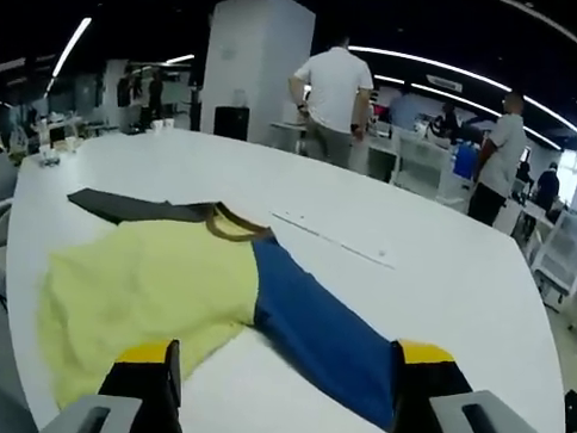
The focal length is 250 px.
Prompt: Of the spot at pixel (267, 125) and the spot at pixel (182, 311), which is a longer way from the camera?
Response: the spot at pixel (267, 125)

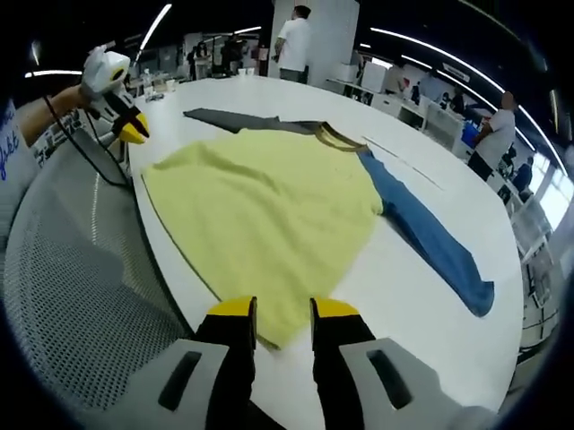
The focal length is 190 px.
Prompt: Of the spot at pixel (291, 85) and the spot at pixel (201, 288), which is a longer way from the camera?
Response: the spot at pixel (291, 85)

